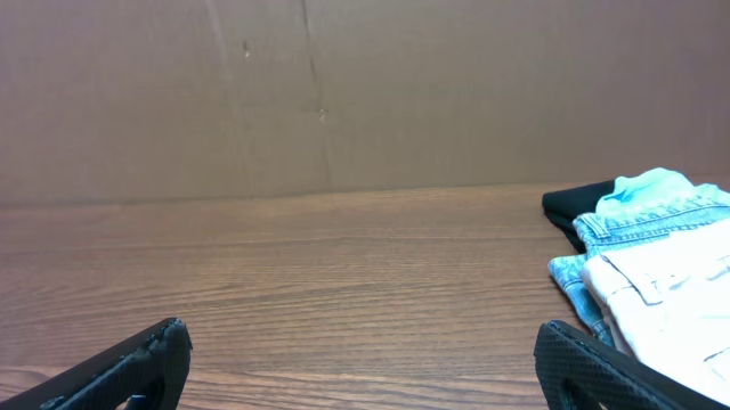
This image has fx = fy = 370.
<question>How much further along its pointing direction must the tool tip go to reach the level of the denim shorts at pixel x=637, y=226 in inches?</question>
<answer>Roughly 9.9 inches</answer>
<question>how far is the denim shorts off the gripper centerline, left or right in inches?</question>
<answer>Right: 10.7 inches</answer>
